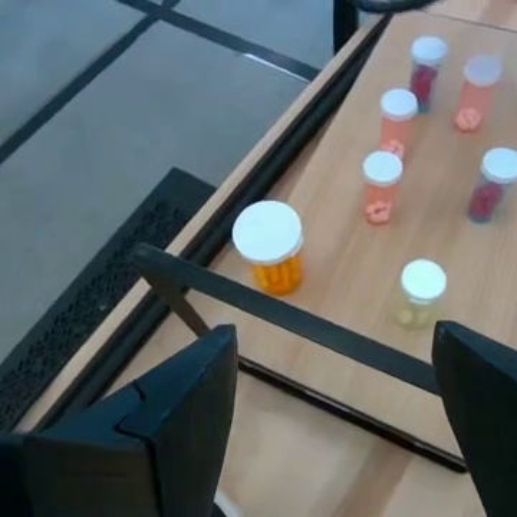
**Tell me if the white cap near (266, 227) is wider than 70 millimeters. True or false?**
false

